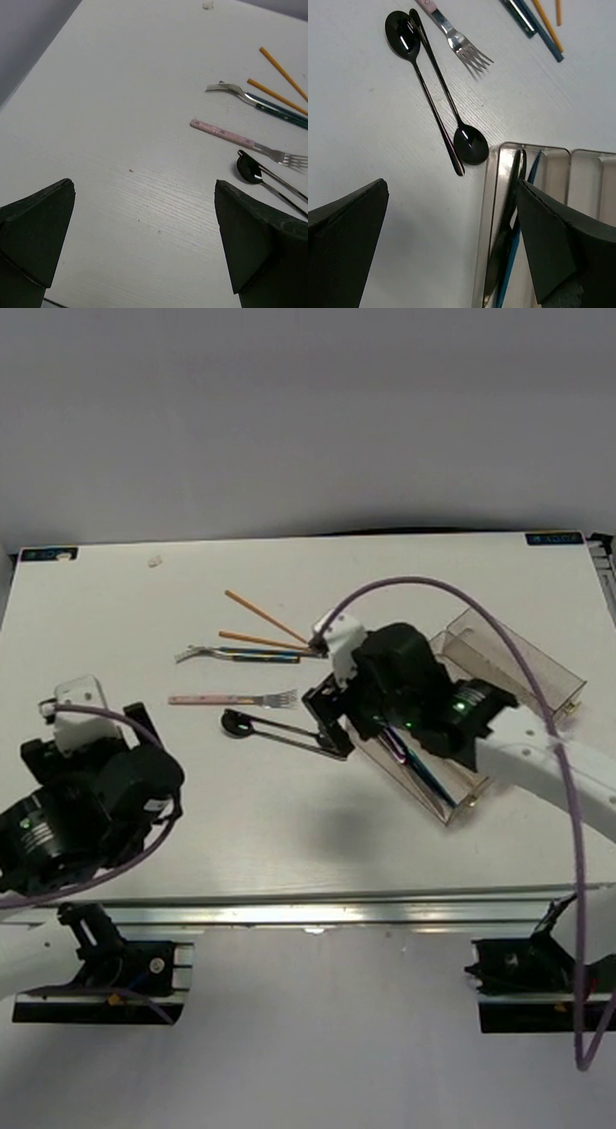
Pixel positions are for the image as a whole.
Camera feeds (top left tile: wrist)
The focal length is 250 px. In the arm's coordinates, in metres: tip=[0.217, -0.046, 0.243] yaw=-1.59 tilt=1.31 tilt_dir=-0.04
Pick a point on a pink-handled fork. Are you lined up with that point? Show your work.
Pink-handled fork: at (234, 137)
Spot straight below the gripper: (134, 234)
Offset right in the picture ~ 0.166 m
Offset up in the picture ~ 0.163 m
Picture right, in the arm's axes = (cos(yaw), sin(yaw)) = (cos(-1.59), sin(-1.59)) = (-0.019, -1.000)
Picture up, in the arm's axes = (-sin(yaw), cos(yaw)) = (1.000, -0.019)
Move = offset right * picture right + offset up * picture up = 0.166 * (-0.019, -1.000) + 0.163 * (1.000, -0.019) = (0.160, -0.169) m
Target = tip + move = (0.217, -0.046) + (0.160, -0.169) = (0.377, -0.215) m
Distance to move = sqrt(0.160**2 + (-0.169)**2) = 0.233 m
Lined up (within 0.02 m)? 0.233 >= 0.02, so no
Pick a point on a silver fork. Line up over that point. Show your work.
Silver fork: at (235, 88)
Spot straight below the gripper: (134, 234)
Offset right in the picture ~ 0.179 m
Offset up in the picture ~ 0.267 m
Picture right, in the arm's axes = (cos(yaw), sin(yaw)) = (cos(-1.59), sin(-1.59)) = (-0.019, -1.000)
Picture up, in the arm's axes = (-sin(yaw), cos(yaw)) = (1.000, -0.019)
Move = offset right * picture right + offset up * picture up = 0.179 * (-0.019, -1.000) + 0.267 * (1.000, -0.019) = (0.264, -0.184) m
Target = tip + move = (0.217, -0.046) + (0.264, -0.184) = (0.481, -0.230) m
Distance to move = sqrt(0.264**2 + (-0.184)**2) = 0.322 m
Lined up to begin with (within 0.02 m)? 0.322 >= 0.02, so no
